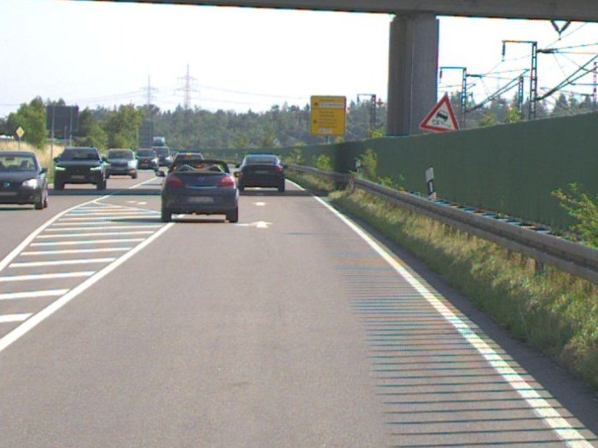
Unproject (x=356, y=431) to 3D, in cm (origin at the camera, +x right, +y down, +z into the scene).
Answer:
(32, 116, 1645)

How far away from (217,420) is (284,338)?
710 cm

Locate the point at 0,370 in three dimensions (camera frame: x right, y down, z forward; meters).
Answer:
(-2.10, 1.02, 20.60)

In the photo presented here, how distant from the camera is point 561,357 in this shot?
22493mm

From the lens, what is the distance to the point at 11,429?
1624cm

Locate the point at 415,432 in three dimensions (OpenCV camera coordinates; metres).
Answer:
(0.65, 1.16, 16.33)

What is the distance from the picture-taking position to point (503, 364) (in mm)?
21406

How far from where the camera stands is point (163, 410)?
1764cm

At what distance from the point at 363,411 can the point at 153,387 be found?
2.04 meters

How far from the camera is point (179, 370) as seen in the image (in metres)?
20.8

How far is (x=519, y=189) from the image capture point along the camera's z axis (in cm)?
4030

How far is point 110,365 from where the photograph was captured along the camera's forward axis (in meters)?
20.9

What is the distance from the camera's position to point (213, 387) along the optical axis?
1933 cm

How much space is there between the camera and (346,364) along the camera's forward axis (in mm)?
21201

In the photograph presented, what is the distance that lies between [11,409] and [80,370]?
10.3ft

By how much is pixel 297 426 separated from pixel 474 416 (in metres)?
1.30

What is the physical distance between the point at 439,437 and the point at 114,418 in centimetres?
207
